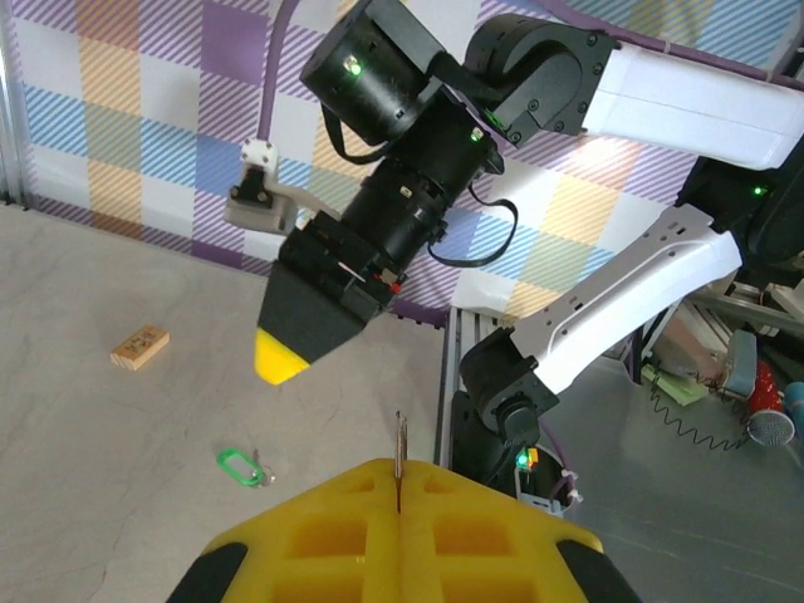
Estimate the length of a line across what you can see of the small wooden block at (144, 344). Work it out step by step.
Physical span ≈ 6.1 cm
Edge pixels: (118, 365), (163, 329)
Span in pixels = √((163 − 118)² + (365 − 329)²) = 58 px
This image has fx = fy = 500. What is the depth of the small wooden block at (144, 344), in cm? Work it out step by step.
Distance from the camera = focal length × physical span / span in pixels = 500 × 6.1 / 58 = 52.6 cm
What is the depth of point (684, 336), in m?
0.85
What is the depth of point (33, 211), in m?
0.74
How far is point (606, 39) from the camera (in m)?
0.28
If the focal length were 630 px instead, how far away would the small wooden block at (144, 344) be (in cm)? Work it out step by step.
Distance from the camera = focal length × physical span / span in pixels = 630 × 6.1 / 58 = 66.3 cm
